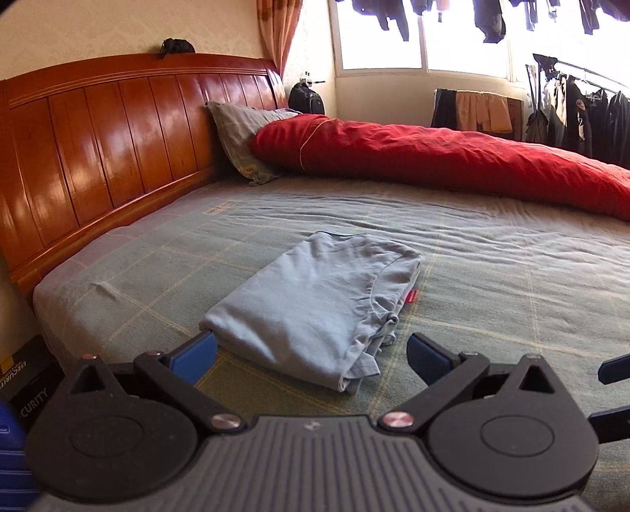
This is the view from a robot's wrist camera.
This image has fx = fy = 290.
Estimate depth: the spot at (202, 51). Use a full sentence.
Relative to the camera, the spot at (202, 51) sits at a depth of 95.7 cm.
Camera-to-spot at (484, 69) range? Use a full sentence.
The range from the camera to the spot at (484, 69) is 175.4 cm.
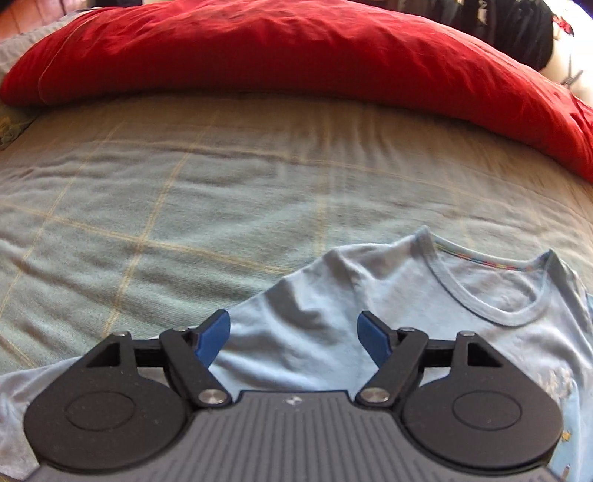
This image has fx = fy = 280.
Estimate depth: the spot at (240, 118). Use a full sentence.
Relative to the camera, the spot at (240, 118) sits at a depth of 34.8 cm.
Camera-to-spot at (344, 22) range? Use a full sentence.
The range from the camera to the spot at (344, 22) is 34.8 cm.
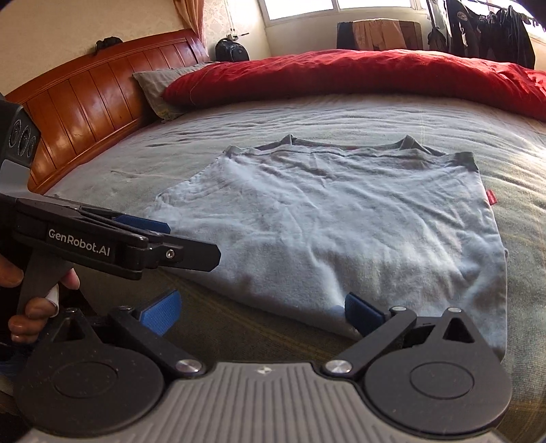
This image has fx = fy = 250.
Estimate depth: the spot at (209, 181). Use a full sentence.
Relative to the camera, the spot at (209, 181) sits at a depth of 34.0 cm.
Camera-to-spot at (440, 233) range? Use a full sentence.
The range from the camera to the spot at (440, 233) is 16.9 cm.
